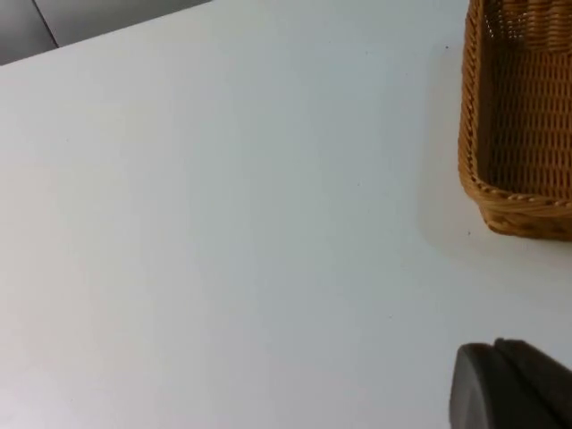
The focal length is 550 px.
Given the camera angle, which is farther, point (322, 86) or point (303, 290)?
point (322, 86)

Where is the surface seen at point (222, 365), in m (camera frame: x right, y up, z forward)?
(-0.052, -0.109, 0.428)

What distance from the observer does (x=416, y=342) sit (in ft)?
1.374

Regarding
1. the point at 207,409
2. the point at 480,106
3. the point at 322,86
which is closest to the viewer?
the point at 207,409

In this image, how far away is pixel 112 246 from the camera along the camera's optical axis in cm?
51.1

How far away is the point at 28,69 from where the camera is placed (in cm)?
70.0

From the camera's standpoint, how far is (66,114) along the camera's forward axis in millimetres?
636

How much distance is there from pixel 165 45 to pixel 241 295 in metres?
0.386

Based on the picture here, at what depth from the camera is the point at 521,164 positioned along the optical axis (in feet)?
1.655

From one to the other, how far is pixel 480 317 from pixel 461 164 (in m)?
0.125

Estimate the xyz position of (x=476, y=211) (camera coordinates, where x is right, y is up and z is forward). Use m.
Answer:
(0.165, 0.011, 0.484)

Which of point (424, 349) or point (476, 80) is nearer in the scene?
point (424, 349)

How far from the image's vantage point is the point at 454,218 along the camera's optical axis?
483mm

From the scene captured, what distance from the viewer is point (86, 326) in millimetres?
463

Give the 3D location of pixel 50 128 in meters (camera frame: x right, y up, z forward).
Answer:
(-0.270, 0.109, 0.625)

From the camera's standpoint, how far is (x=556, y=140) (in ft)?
1.695

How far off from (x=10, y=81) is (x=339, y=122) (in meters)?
0.422

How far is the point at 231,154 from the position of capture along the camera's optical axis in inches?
22.23

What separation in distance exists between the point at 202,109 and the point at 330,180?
0.600 ft

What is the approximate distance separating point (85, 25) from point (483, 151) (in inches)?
22.77

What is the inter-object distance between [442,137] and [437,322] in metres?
0.202

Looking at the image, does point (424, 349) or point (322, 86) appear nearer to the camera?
point (424, 349)

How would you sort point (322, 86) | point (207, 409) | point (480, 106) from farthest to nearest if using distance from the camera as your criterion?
point (322, 86)
point (480, 106)
point (207, 409)
